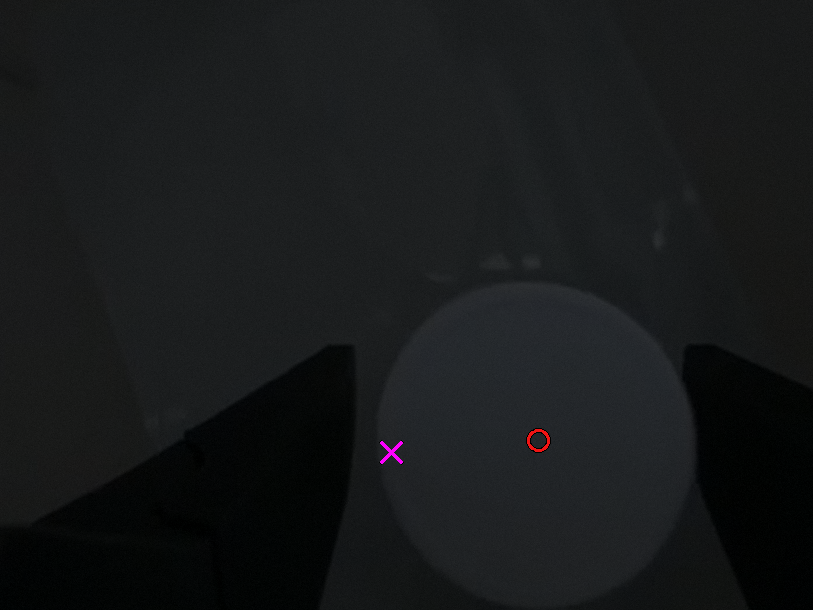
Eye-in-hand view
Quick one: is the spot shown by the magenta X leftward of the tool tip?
Yes.
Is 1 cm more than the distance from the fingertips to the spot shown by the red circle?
No.
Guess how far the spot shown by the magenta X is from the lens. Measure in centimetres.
8.4 cm.
